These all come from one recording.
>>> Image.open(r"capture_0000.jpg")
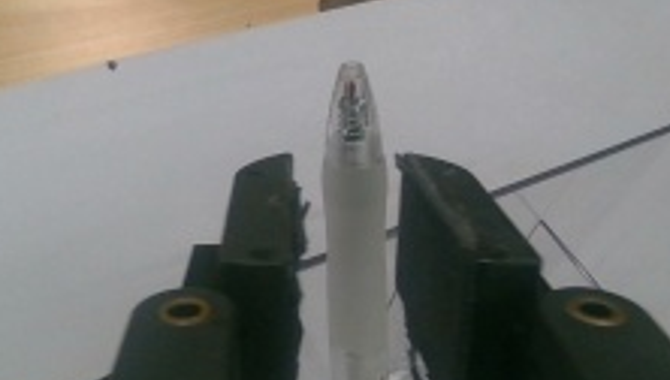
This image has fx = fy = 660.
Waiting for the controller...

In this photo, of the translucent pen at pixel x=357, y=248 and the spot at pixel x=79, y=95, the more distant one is the spot at pixel x=79, y=95.
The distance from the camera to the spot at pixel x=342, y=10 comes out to 34.4 centimeters.
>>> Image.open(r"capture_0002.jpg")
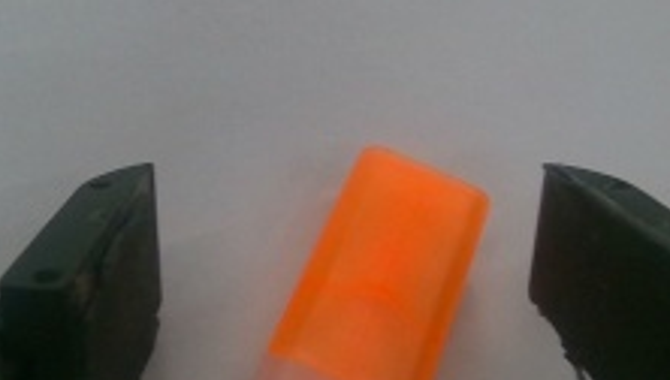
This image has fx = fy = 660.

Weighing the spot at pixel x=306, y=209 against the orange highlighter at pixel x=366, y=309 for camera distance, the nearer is the orange highlighter at pixel x=366, y=309.
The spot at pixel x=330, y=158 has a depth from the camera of 12.8 centimeters.
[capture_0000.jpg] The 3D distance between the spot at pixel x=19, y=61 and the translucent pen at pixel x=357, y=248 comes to 27.9 centimeters.
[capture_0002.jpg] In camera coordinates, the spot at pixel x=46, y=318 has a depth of 6.1 centimeters.
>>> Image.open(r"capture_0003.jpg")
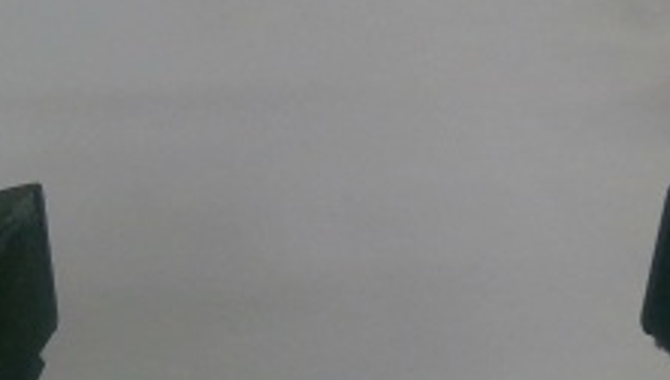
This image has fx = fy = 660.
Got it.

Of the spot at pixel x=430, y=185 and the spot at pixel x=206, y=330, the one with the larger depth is the spot at pixel x=430, y=185.
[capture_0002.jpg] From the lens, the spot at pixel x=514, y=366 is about 11.5 centimeters away.
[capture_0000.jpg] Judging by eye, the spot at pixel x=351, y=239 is 9.6 centimeters from the camera.
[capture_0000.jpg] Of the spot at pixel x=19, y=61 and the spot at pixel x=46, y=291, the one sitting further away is the spot at pixel x=19, y=61.
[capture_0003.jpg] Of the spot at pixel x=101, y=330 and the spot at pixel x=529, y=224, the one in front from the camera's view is the spot at pixel x=101, y=330.
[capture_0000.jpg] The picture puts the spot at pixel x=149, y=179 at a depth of 25.8 centimeters.
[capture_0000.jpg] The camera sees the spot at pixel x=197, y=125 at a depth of 27.9 centimeters.
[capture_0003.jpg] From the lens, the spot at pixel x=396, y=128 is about 20.6 centimeters away.
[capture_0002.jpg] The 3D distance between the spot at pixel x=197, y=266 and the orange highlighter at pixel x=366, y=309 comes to 3.3 centimeters.
